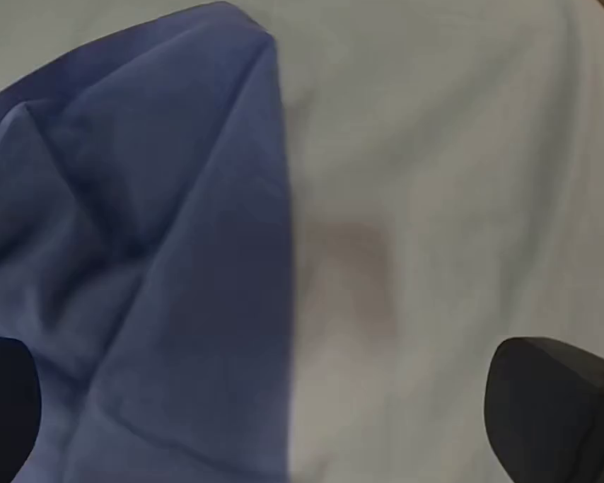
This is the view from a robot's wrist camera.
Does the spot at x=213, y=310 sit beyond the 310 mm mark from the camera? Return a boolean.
False
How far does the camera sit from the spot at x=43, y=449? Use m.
Maybe 0.119 m.
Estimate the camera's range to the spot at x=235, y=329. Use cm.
Close to 13.9 cm.
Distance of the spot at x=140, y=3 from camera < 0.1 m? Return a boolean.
False
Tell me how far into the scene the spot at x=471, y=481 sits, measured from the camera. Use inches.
5.3 in or so.
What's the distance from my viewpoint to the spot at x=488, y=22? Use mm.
Depth: 197 mm.
